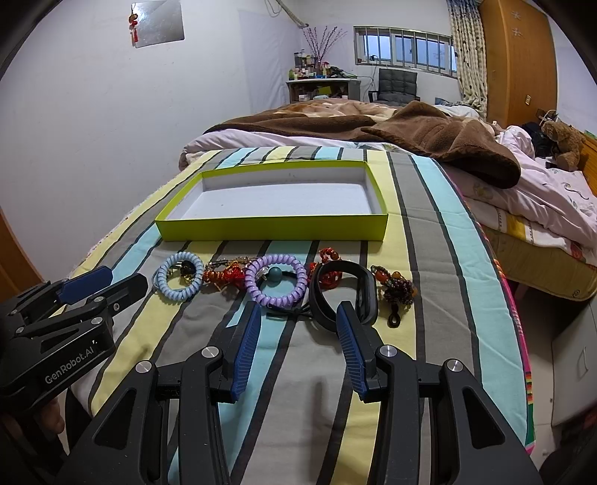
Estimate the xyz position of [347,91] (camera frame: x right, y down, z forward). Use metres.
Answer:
(0.554, -1.722, 2.016)

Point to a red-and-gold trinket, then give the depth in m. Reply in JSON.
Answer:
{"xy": [224, 276], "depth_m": 0.199}

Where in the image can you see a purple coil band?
(276, 299)

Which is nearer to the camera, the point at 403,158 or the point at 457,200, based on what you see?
the point at 457,200

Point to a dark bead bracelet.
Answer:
(399, 289)

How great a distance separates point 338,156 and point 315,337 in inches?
14.63

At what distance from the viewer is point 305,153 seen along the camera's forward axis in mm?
446

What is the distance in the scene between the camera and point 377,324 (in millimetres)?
166

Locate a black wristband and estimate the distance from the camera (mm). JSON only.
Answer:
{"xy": [368, 287], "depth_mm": 175}

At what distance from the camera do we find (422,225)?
250 millimetres

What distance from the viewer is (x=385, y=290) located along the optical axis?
172mm

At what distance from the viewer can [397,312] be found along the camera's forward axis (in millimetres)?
170

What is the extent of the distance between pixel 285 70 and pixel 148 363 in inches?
110.35

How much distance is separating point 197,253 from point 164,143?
4.531 ft

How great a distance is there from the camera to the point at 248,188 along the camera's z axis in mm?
351

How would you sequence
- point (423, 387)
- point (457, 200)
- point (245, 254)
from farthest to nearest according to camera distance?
point (457, 200), point (245, 254), point (423, 387)

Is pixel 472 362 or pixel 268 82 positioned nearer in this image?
pixel 472 362

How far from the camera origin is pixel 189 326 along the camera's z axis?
0.175 m

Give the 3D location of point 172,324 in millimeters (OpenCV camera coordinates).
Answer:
(-112, 66, 178)

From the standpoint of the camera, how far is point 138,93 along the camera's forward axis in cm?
86.6

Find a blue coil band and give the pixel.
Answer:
(175, 291)

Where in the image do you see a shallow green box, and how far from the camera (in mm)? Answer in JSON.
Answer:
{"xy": [269, 228], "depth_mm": 240}

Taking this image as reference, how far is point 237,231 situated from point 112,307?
0.530 feet
